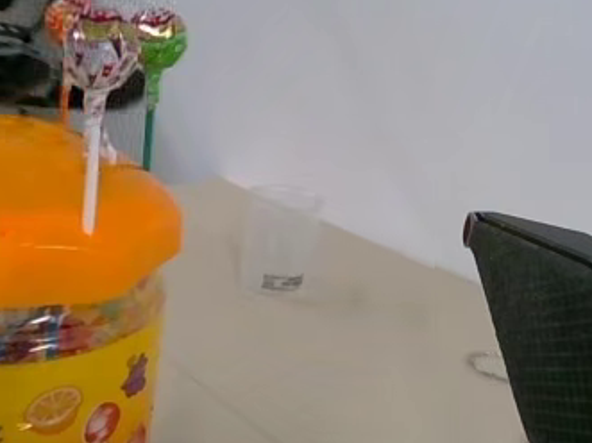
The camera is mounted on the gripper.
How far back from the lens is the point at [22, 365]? around 22.0cm
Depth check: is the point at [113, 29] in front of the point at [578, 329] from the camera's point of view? nope
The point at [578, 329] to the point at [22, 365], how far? around 18.7cm
